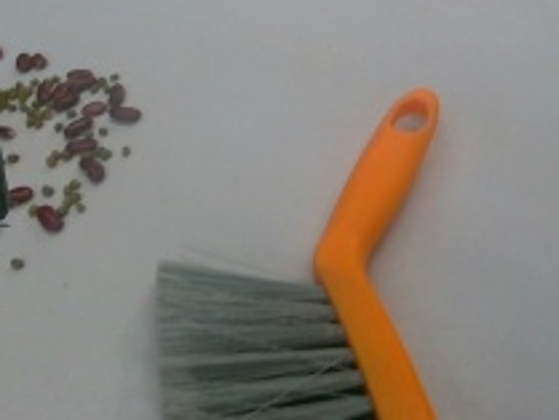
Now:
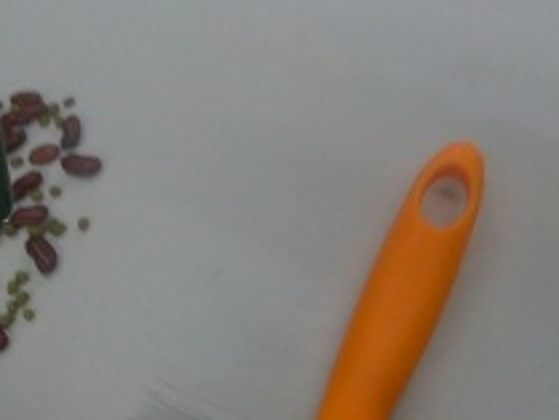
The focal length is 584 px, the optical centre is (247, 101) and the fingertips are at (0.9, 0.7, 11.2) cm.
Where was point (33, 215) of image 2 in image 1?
[85, 146]
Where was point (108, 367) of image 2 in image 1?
[145, 240]
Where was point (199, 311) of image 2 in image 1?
[218, 204]
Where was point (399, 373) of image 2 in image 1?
[379, 225]
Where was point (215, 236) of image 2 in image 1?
[232, 158]
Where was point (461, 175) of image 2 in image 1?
[422, 107]
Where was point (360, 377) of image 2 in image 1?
[347, 223]
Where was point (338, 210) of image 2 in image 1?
[328, 138]
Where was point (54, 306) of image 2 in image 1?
[101, 203]
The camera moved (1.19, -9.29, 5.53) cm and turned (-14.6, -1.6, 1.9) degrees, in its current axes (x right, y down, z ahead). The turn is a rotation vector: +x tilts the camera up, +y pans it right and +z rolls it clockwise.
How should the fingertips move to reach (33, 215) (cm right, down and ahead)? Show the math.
Same point in image 1: (85, 146)
Lens distortion: small
Corrected for the turn = (85, 146) rotated by (14.6, 1.6, -1.9) degrees = (100, 1)
Shift in y = 1 − 215 = -214 px
Pixels from centre = 1 − 101 = -100 px
Depth = (focal length × move down − pixels from centre × move ahead) / shift = (584 × (-9.29) − (-100) × 5.53) / (-214) = (-5425.36 − (-553)) / (-214) = -4872.36 / (-214) = 22.8 cm
Right of the camera = (x − centre x) × depth / focal length = (33 − 247) × 22.8 / 584 = -8.4 cm
Down from the camera = (y − centre y) × depth / focal length = (215 − 101) × 22.8 / 584 = 4.5 cm
Offset = (right, down, depth) − fingertips = (-8.4, 4.5, 22.8) − (0.9, 0.7, 11.2) = (-9.3, 3.8, 11.6) cm
Would the fingertips close on that exact spot? no
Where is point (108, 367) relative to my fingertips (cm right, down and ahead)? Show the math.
Same point in image 1: (145, 240)
Lens distortion: small
Corrected for the turn = (145, 240) rotated by (14.6, 1.6, -1.9) degrees = (166, 91)
Shift in y = 91 − 367 = -276 px
Pixels from centre = 91 − 101 = -10 px
Depth = (focal length × move down − pixels from centre × move ahead) / shift = (584 × (-9.29) − (-10) × 5.53) / (-276) = (-5425.36 − (-55.3)) / (-276) = -5370.06 / (-276) = 19.5 cm
Right of the camera = (x − centre x) × depth / focal length = (108 − 247) × 19.5 / 584 = -4.6 cm
Down from the camera = (y − centre y) × depth / focal length = (367 − 101) × 19.5 / 584 = 8.9 cm
Offset = (right, down, depth) − fingertips = (-4.6, 8.9, 19.5) − (0.9, 0.7, 11.2) = (-5.5, 8.2, 8.3) cm
Would the fingertips close on that exact spot? no
